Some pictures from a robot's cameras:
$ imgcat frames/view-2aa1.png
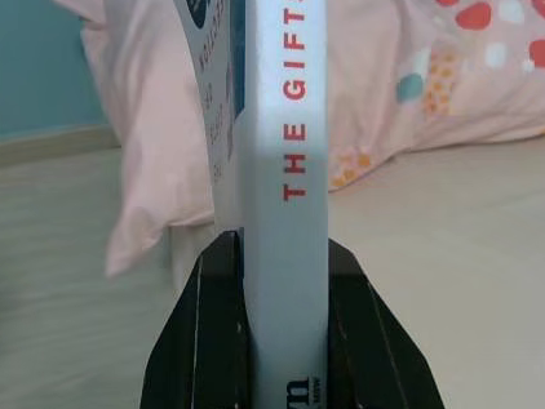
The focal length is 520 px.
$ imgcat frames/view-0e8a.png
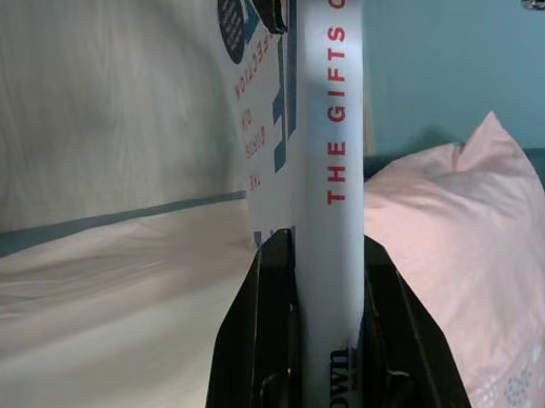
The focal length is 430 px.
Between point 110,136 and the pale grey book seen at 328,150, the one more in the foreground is the pale grey book seen at 328,150.
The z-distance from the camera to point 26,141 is 68 cm.
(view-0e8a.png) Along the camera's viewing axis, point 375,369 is 7 cm out.
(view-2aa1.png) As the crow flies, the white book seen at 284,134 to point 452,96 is 40 cm.
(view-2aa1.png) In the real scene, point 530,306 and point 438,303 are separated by 7 cm, point to point.
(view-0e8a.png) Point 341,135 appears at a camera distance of 8 cm.
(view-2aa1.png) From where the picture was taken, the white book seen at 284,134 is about 7 cm away.
